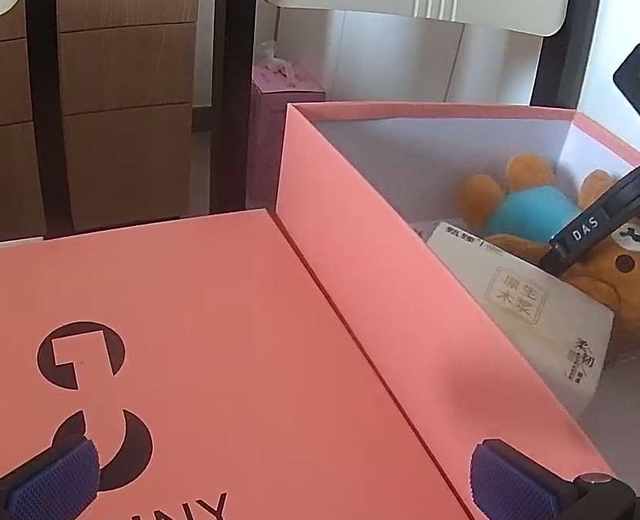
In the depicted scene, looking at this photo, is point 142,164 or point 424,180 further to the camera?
point 142,164

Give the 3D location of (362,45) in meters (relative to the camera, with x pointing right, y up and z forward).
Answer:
(0.075, 0.368, 0.942)

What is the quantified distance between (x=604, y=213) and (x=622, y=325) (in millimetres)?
83

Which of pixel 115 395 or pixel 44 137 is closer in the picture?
pixel 115 395

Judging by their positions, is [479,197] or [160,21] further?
[160,21]

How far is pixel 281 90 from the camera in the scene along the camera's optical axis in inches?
42.20

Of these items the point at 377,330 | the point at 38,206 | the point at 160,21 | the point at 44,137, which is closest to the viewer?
the point at 377,330

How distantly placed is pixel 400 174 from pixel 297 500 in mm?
287

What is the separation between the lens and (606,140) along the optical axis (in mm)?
475

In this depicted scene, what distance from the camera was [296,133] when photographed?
0.378 m

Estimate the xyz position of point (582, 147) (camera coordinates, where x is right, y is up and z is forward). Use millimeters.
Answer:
(248, 109, 501)

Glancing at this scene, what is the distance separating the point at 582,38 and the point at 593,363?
330 millimetres

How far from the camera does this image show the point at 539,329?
31.4 cm

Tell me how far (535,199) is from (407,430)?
251 mm

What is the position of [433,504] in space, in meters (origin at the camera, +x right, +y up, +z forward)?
(0.054, -0.112, 0.248)

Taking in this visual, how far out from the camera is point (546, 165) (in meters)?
0.471

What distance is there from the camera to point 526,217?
0.443m

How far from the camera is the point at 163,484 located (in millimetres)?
236

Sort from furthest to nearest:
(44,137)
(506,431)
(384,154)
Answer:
(384,154) → (44,137) → (506,431)

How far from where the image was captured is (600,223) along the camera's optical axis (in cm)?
31.3

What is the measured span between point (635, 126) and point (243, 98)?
1.117 ft

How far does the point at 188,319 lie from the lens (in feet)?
1.058

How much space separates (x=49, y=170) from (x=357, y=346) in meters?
0.256
